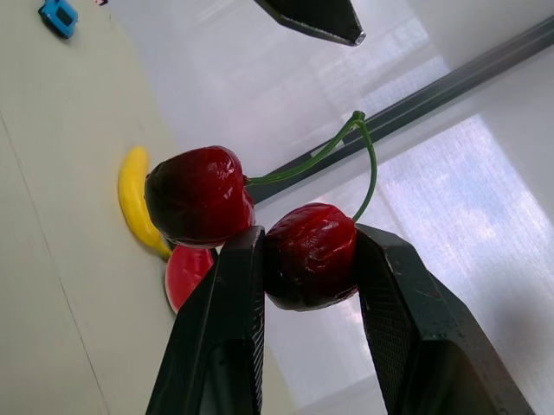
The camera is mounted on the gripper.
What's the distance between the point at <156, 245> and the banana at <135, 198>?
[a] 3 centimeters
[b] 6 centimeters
[b]
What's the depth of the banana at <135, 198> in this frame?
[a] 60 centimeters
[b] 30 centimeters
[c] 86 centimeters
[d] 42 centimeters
[d]
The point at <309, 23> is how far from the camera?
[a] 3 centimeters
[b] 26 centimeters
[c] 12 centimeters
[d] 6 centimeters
[c]
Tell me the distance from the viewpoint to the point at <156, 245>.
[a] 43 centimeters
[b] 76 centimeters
[a]
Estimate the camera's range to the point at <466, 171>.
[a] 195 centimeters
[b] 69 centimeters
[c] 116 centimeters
[b]
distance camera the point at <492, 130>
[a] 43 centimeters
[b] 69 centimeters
[b]
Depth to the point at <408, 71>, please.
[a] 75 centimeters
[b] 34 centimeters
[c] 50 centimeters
[a]
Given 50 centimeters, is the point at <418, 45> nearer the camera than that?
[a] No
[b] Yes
[a]
